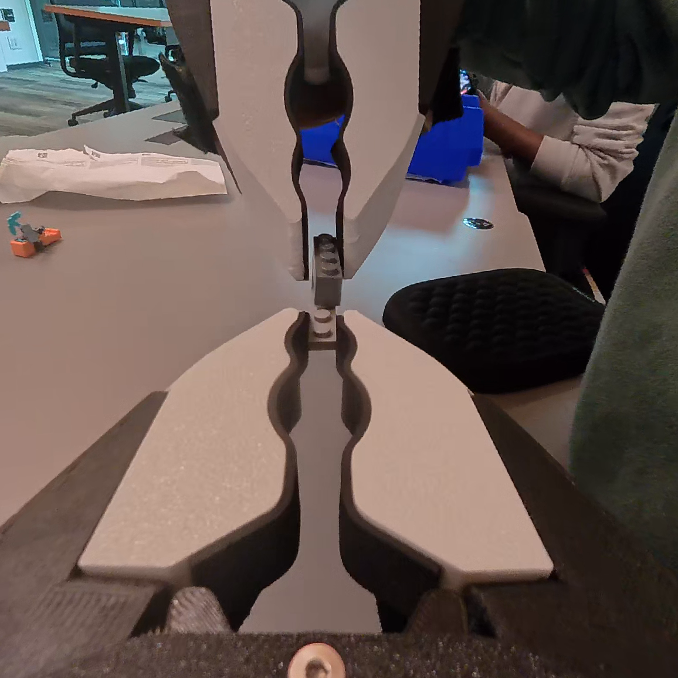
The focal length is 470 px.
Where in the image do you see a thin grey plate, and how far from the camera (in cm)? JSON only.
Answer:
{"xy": [324, 326], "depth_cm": 13.4}

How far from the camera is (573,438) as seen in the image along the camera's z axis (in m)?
0.248

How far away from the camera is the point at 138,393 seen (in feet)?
0.907

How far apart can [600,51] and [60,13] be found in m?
3.495

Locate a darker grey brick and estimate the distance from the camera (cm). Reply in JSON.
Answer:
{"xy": [327, 274], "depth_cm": 14.6}

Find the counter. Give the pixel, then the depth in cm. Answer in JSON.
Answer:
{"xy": [67, 335], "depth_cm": 31.5}

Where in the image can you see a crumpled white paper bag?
(109, 174)

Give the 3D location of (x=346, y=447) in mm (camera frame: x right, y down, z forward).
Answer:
(3, 59, 253)

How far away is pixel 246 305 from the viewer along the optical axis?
0.371 meters

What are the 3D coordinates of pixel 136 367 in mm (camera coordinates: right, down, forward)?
(-130, 19, 296)

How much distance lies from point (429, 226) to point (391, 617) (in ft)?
1.454

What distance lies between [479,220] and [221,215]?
30.5cm

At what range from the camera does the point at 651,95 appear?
32.4 centimetres

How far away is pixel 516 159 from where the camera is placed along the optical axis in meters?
1.025

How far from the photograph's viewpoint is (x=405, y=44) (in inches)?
5.82

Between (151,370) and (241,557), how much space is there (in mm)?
252

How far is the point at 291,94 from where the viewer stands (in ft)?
0.501

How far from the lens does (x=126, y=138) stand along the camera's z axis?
79.0 cm
